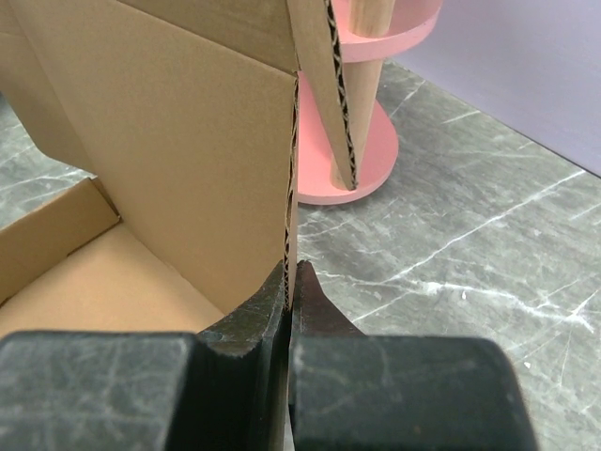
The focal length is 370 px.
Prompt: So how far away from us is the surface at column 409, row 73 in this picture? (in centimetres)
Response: It's about 55.3 centimetres away.

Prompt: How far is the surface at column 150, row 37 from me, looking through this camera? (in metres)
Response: Roughly 0.134 metres.

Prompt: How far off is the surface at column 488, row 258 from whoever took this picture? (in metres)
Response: Roughly 0.379 metres from the viewpoint.

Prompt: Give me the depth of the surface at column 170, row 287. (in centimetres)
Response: About 34.1 centimetres.

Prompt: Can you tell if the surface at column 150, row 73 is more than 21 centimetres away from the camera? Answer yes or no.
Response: No.

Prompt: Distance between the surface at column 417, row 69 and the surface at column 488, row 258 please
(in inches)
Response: Approximately 12.7 inches.

